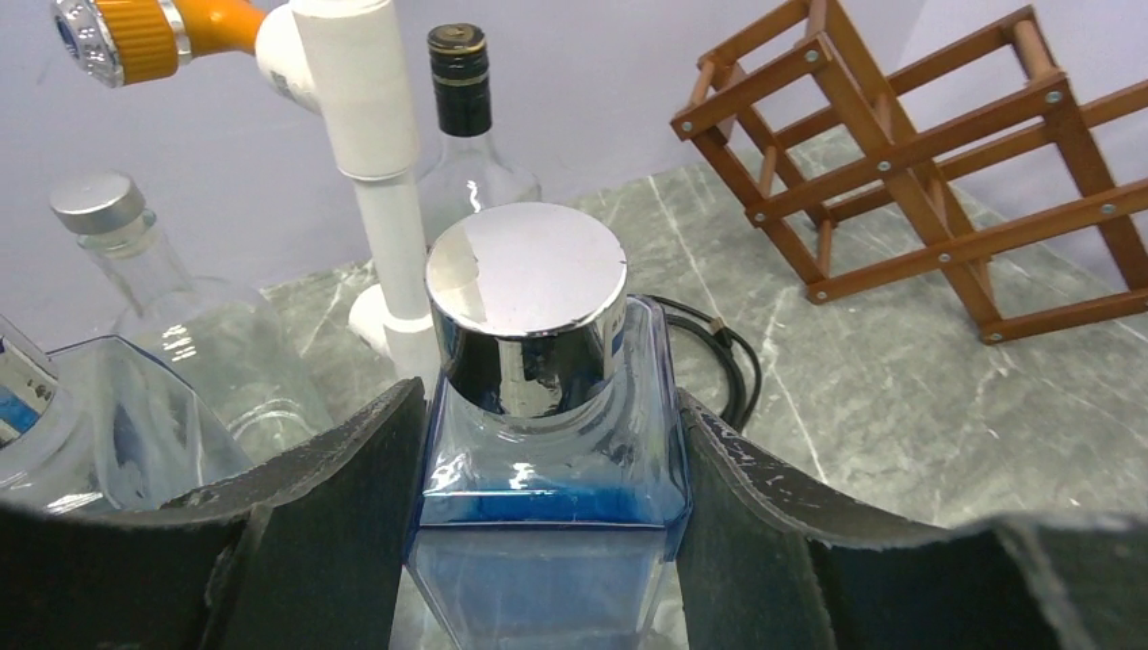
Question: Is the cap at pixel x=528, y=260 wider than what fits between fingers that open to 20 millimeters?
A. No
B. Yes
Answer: B. Yes

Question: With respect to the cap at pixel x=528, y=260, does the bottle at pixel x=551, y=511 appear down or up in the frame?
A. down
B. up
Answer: A. down

